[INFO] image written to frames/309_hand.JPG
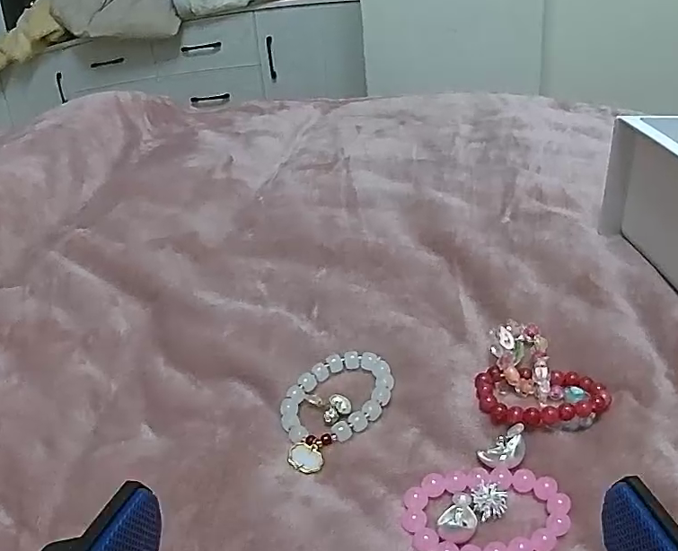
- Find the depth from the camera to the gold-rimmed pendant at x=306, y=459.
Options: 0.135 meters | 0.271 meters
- 0.271 meters
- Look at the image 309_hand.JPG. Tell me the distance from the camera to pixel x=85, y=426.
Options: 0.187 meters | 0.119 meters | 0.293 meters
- 0.293 meters
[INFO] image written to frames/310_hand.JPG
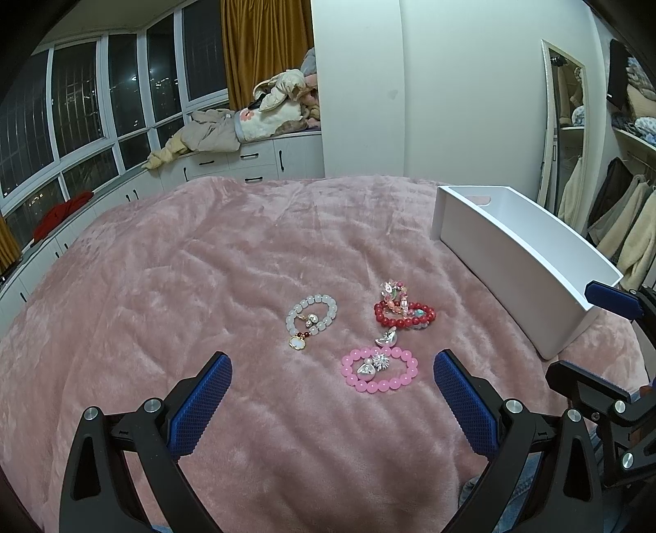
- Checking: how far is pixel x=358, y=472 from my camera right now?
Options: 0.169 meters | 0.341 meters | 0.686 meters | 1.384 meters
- 0.169 meters
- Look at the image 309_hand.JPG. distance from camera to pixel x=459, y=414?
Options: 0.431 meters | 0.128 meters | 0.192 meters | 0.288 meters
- 0.288 meters
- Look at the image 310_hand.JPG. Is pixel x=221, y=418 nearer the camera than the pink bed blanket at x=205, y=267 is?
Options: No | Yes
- Yes
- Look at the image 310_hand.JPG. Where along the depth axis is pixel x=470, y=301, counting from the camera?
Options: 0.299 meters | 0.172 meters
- 0.299 meters
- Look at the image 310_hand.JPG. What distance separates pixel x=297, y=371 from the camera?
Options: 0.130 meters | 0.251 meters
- 0.251 meters
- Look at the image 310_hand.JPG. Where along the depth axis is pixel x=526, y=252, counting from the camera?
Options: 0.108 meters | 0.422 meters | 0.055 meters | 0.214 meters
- 0.214 meters
